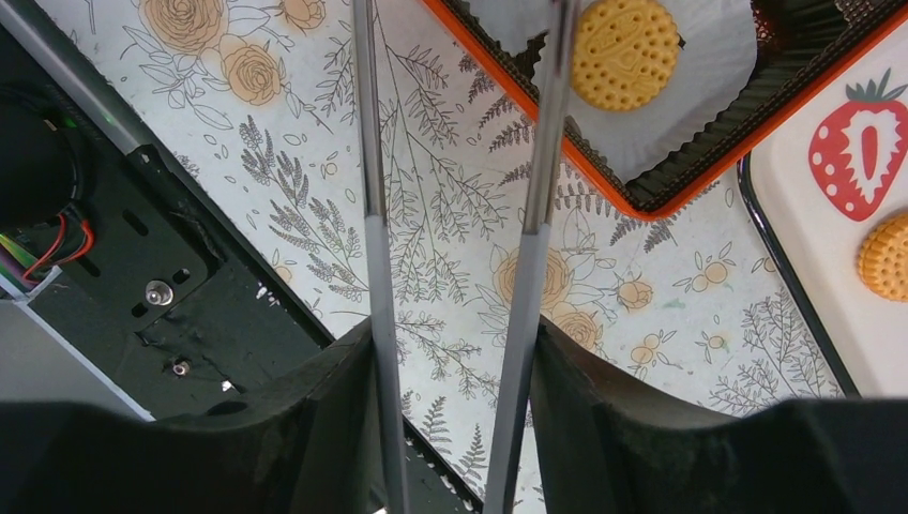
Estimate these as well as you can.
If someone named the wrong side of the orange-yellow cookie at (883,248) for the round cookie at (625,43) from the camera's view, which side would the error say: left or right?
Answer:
Right.
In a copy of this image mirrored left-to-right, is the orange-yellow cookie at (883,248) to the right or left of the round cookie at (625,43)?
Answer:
Left.
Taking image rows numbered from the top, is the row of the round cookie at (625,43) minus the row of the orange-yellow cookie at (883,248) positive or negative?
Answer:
Negative.
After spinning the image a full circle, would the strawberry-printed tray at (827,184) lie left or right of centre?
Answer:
Right.
